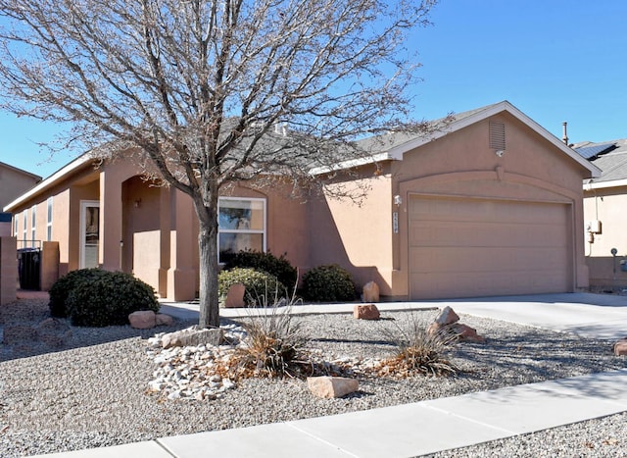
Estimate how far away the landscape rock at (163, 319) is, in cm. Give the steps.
Opposite edges: (155, 319), (173, 319)
True span ≈ 29.7 cm
Apparent span = 173 − 155 = 18 px
Focal length ≈ 630 px
Depth = focal length × true span ÷ apparent span = 630 × 29.7 ÷ 18 = 1039.5 cm
